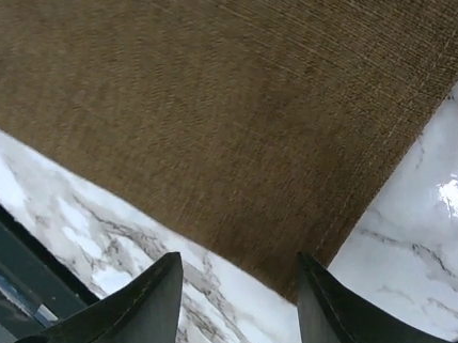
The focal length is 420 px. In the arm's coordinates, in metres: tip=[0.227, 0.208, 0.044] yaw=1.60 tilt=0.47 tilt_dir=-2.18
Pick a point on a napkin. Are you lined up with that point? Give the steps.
Napkin: at (209, 88)
Spot straight below the gripper: (265, 219)
Gap right in the picture: about -0.022 m
Gap up in the picture: about 0.051 m
Picture right, in the arm's axes = (cos(yaw), sin(yaw)) = (cos(1.60), sin(1.60)) = (-0.029, 1.000)
Picture up, in the arm's axes = (-sin(yaw), cos(yaw)) = (-1.000, -0.029)
Move = gap right * picture right + gap up * picture up = -0.022 * (-0.029, 1.000) + 0.051 * (-1.000, -0.029) = (-0.050, -0.023) m
New position = tip + move = (0.227, 0.208) + (-0.050, -0.023) = (0.177, 0.185) m
Distance to move = sqrt((-0.050)^2 + (-0.023)^2) = 0.055 m
Lined up (within 0.02 m)? 0.055 >= 0.02, so no
